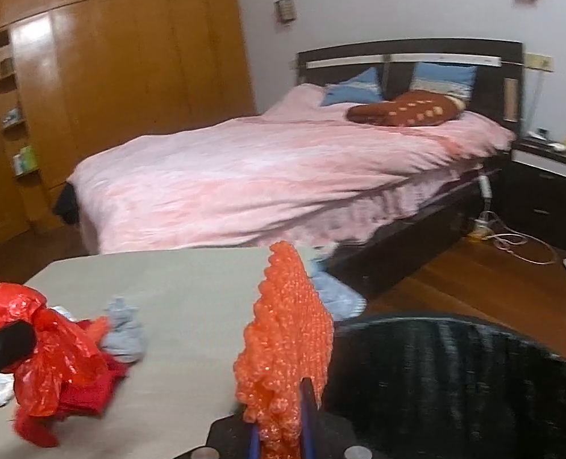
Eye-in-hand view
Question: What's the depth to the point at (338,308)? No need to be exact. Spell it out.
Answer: five hundred forty-four millimetres

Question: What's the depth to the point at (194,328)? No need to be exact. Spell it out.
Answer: three hundred seventy-five millimetres

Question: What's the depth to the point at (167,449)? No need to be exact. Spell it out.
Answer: two hundred twenty-nine millimetres

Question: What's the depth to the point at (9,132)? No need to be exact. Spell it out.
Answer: two thousand four hundred eighty-three millimetres

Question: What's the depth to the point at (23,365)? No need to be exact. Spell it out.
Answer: one hundred twenty-seven millimetres

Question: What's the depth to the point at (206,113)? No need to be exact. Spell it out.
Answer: three thousand five hundred one millimetres

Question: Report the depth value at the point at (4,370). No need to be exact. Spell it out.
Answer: one hundred sixteen millimetres

